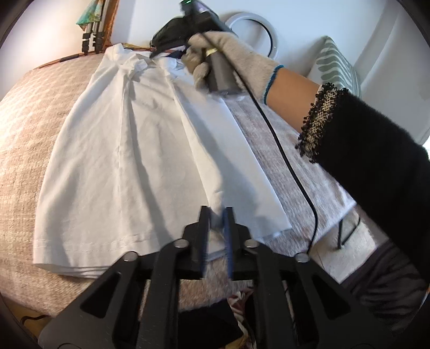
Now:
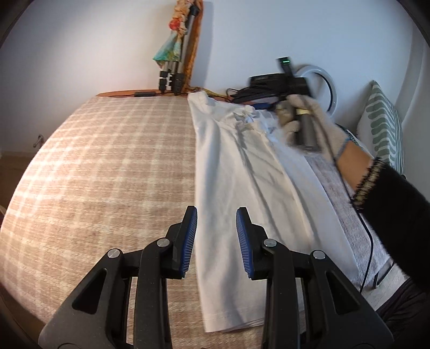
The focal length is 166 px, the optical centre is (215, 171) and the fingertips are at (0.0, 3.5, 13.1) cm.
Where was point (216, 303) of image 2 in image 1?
[40, 228]
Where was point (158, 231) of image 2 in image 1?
[30, 164]
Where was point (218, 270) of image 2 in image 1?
[53, 193]
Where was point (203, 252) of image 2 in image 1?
[48, 175]
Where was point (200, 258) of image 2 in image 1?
[44, 181]
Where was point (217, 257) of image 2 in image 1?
[57, 179]
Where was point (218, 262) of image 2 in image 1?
[57, 184]
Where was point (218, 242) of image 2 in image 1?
[65, 165]
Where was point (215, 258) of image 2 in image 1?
[56, 181]
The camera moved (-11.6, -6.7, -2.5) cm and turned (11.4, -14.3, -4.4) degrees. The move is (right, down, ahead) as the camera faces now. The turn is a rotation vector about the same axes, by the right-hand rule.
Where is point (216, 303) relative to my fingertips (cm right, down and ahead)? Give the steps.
In image 1: (40, 228)
Lens distortion: too large to triangulate
Depth by eye ≈ 12.0 cm
Right of the camera ≈ 0.1 cm
Down from the camera ≈ 12.5 cm
Offset = (right, down, depth) − fingertips = (0.1, 12.5, 12.0) − (0.0, 3.5, 13.1) = (0.1, 9.0, -1.1) cm
Between the fingers? no
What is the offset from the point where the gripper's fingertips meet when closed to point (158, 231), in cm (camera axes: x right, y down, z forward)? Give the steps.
In image 1: (30, 164)
Lens distortion: too large to triangulate
Depth by eye ≈ 17.0 cm
Right of the camera ≈ -6.4 cm
Down from the camera ≈ 6.8 cm
Offset = (right, down, depth) − fingertips = (-6.4, 6.8, 17.0) − (0.0, 3.5, 13.1) = (-6.4, 3.3, 3.9) cm
Between the fingers? no
